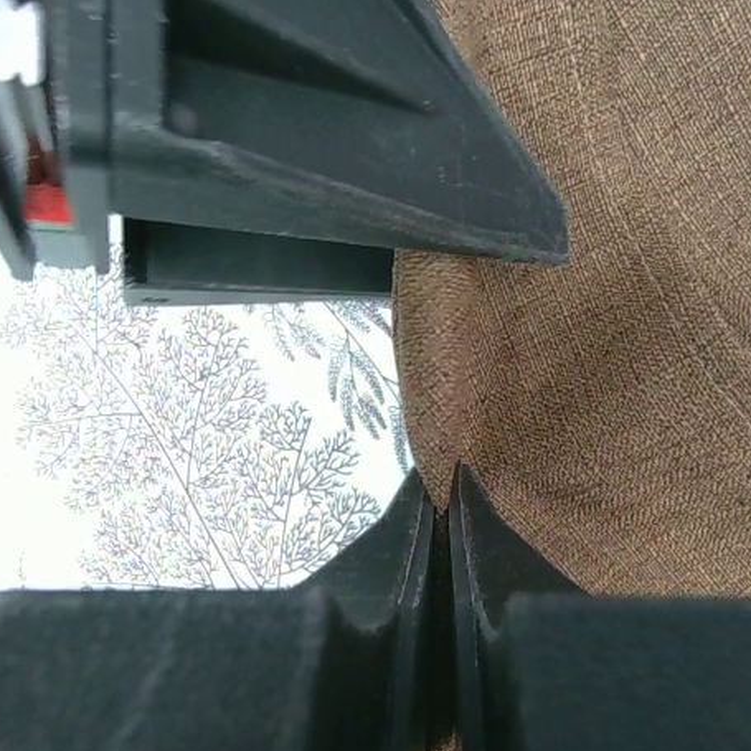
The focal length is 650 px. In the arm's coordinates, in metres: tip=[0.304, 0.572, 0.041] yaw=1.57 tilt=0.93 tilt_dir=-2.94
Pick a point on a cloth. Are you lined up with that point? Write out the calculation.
Cloth: pixel (722, 406)
Where the gripper would land if lowered straight down: (461, 474)
Error right in the image ≈ 0.062 m
Error up in the image ≈ 0.017 m
Image right, in the arm's axes = (cos(yaw), sin(yaw)) = (cos(1.57), sin(1.57)) = (0.001, 1.000)
Image up, in the arm's axes = (-sin(yaw), cos(yaw)) = (-1.000, 0.001)
Move = error right · image right + error up · image up = 0.062 · (0.001, 1.000) + 0.017 · (-1.000, 0.001) = (-0.017, 0.062) m
New position = tip + move = (0.304, 0.572) + (-0.017, 0.062) = (0.287, 0.634) m
Length of the move = √((-0.017)² + 0.062²) = 0.064 m
Lined up (within 0.02 m)? 0.064 ≥ 0.02, so no
